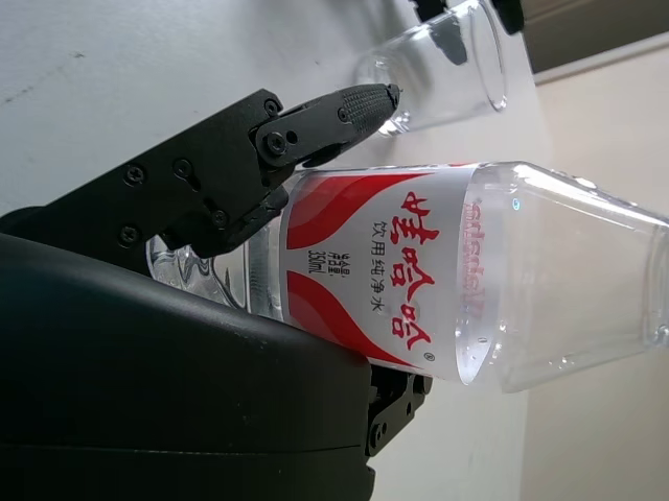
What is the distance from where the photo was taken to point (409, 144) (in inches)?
13.44

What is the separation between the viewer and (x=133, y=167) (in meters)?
0.07

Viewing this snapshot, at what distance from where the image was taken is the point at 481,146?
1.556ft

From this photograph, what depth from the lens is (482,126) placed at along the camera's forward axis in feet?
1.56

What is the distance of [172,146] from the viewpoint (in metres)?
0.08

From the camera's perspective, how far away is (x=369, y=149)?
0.30m
